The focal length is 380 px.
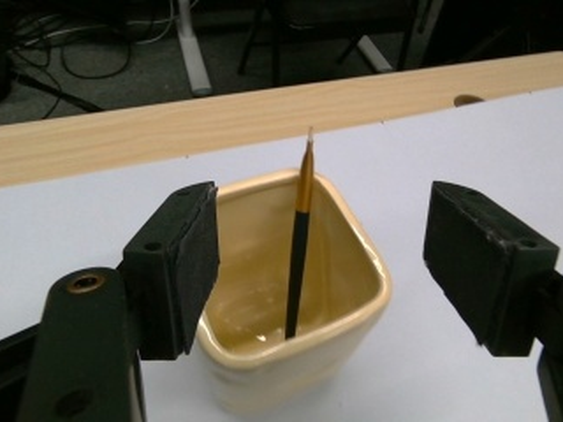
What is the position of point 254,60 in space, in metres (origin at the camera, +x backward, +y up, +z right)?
(-1.561, 0.613, -0.110)

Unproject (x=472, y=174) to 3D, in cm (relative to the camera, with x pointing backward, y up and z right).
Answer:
(-35.7, 3.5, 18.3)

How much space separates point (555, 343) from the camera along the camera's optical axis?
0.067m

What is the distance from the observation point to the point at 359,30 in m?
1.041

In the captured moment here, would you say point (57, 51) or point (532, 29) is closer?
point (532, 29)

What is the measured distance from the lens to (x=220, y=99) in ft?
1.402

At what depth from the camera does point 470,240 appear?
0.277ft

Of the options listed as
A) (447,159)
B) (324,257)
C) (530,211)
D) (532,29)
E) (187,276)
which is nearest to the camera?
(187,276)

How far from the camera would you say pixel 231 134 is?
1.297ft

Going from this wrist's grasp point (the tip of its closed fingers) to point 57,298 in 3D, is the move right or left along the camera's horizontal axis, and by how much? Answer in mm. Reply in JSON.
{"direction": "left", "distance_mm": 49}

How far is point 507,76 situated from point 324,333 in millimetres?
519

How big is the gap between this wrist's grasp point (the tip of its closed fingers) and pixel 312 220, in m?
0.103

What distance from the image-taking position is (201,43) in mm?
1614

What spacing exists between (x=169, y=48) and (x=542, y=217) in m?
1.570

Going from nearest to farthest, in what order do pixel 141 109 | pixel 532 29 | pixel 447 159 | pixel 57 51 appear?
1. pixel 447 159
2. pixel 141 109
3. pixel 532 29
4. pixel 57 51

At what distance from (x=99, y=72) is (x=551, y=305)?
5.406ft

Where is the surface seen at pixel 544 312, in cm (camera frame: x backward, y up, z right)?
(-7.1, -1.9, 5.1)

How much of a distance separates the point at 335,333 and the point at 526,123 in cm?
39.2

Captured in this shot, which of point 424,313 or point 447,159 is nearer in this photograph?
point 424,313

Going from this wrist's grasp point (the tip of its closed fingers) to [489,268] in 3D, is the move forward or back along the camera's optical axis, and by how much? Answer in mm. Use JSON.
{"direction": "back", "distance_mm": 30}

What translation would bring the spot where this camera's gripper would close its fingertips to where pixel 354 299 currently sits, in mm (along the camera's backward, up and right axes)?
(-89, -51, 28)

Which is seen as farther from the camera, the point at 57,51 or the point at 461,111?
the point at 57,51

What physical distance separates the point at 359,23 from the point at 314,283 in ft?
3.200

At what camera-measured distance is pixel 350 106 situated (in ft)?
1.439

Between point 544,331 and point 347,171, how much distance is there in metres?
0.284

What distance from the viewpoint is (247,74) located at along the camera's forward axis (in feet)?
4.932

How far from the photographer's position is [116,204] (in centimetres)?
30.9
